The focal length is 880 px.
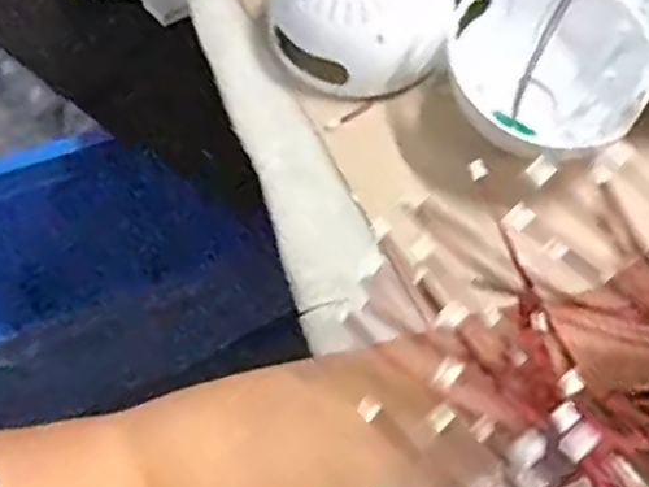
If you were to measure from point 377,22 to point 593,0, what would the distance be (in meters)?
0.13

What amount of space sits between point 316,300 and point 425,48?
16.0cm

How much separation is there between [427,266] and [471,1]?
8.39 inches

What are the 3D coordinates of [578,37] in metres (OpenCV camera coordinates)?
(0.148, -0.121, 0.503)

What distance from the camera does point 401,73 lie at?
50.8cm

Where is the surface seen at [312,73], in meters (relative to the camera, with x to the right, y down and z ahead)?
(-0.007, -0.103, 0.526)

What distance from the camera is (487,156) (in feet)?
1.62

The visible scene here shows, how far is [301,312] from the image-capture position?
465mm

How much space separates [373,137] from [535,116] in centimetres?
10.2

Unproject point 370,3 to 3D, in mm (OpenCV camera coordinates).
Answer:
(26, -135, 488)

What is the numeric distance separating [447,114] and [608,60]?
0.322 feet

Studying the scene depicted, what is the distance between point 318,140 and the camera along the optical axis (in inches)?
20.22

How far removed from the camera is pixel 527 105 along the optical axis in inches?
20.61

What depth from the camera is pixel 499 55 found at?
1.692 feet

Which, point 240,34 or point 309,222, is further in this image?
point 240,34

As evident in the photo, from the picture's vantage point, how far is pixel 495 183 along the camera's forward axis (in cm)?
49.0

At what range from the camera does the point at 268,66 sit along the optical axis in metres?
0.53

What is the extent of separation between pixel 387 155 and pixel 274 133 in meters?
0.07

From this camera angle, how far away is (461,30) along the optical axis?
50.7 centimetres
